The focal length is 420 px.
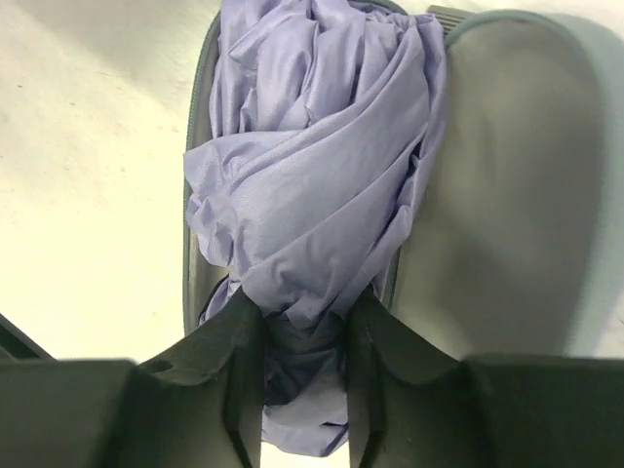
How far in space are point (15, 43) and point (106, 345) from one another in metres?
0.176

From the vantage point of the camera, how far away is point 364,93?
106mm

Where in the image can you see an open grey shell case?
(509, 196)

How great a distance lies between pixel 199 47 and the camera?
165 millimetres

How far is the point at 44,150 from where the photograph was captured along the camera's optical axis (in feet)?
0.707

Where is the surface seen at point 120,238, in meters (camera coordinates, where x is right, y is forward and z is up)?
(-0.101, 0.224, -0.002)

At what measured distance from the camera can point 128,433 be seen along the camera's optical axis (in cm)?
3.8

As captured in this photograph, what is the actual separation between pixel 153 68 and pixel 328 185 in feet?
0.377

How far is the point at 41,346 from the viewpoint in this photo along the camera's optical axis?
0.971ft

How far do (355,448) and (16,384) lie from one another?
79 millimetres

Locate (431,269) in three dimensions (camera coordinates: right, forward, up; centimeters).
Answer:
(4.8, 16.9, -1.4)

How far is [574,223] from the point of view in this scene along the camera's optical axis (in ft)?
0.476

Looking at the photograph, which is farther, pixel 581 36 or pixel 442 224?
pixel 442 224

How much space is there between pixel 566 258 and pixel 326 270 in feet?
0.326

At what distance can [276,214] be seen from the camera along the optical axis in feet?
0.338

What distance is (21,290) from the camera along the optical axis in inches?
10.80

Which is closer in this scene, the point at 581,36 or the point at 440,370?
the point at 440,370

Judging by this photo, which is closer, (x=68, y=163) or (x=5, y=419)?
(x=5, y=419)
